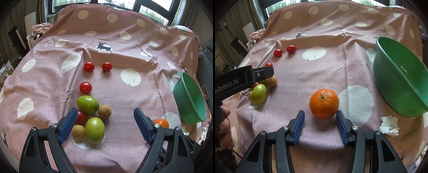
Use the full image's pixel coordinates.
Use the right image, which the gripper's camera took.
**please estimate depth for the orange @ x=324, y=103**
10 centimeters

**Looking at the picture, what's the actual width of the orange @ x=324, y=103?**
4 centimeters

